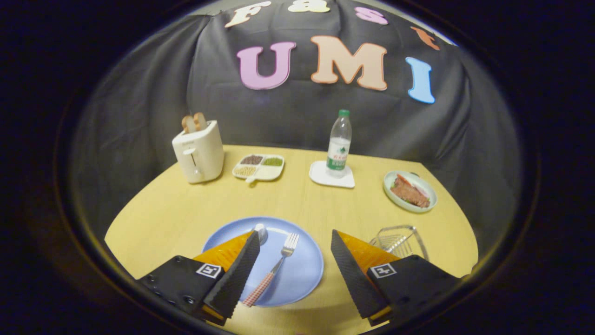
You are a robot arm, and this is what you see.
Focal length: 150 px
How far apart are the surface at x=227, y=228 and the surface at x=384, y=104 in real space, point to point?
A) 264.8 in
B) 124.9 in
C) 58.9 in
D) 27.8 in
D
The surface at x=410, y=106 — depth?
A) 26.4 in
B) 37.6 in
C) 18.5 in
C
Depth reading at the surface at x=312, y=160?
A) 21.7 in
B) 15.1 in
A
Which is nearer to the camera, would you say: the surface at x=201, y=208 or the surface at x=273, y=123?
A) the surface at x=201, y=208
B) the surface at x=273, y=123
A
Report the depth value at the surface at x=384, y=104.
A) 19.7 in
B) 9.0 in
A
